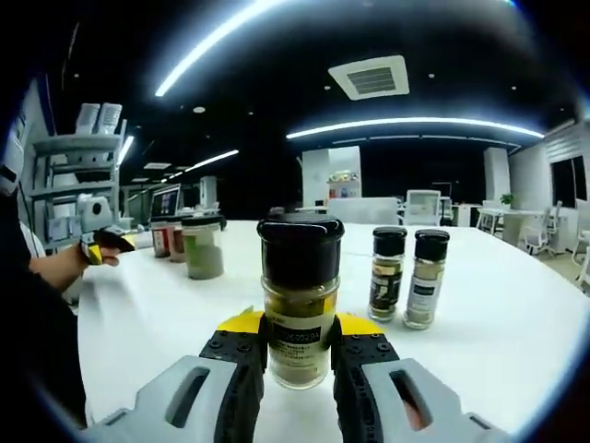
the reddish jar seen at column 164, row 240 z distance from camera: 0.47 metres
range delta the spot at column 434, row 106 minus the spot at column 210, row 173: -3.21 metres
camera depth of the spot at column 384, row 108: 2.73 metres
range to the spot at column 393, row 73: 1.61 metres
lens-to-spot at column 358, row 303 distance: 0.25 metres
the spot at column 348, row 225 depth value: 1.02 metres
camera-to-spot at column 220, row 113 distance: 2.92 metres
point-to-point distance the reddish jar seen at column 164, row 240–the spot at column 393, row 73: 2.62 metres
